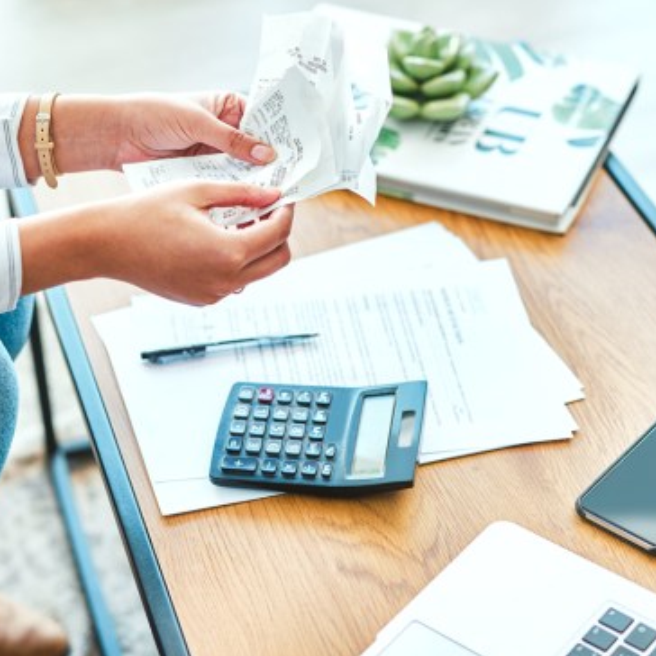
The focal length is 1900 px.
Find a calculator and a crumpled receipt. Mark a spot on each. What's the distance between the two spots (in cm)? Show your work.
Calculator: at (319, 437), depth ≈ 125.8 cm
Crumpled receipt: at (300, 116), depth ≈ 129.7 cm
Difference across the image ≈ 21.8 cm
Depth difference = 129.7 − 125.8 = 3.9 cm
Distance = √(difference across the image² + depth difference²) = √(21.8² + 3.9²) = 22.1 cm
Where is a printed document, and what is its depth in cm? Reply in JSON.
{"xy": [350, 346], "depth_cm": 134.1}
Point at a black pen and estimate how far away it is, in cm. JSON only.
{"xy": [220, 345], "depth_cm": 134.8}
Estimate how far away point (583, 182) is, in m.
1.442
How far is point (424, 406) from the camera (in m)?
1.282
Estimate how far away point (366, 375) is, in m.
1.317
